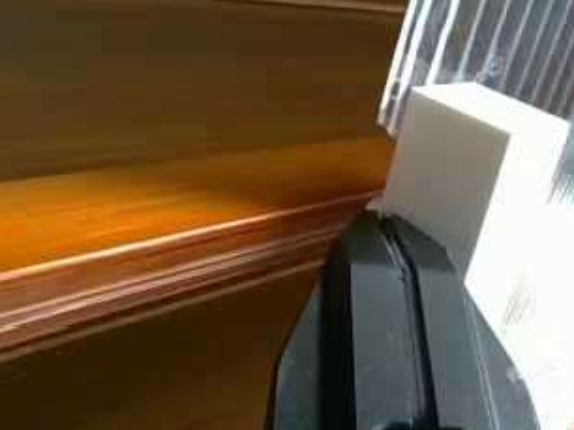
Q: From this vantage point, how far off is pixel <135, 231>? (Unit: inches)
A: 5.1 in
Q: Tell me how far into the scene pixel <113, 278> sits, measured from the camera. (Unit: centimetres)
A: 13.2 cm
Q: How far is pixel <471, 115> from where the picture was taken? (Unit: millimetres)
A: 99 mm
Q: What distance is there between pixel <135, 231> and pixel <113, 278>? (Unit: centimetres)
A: 1.0 cm
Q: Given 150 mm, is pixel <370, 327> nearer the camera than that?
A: Yes
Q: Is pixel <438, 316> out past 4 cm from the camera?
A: Yes
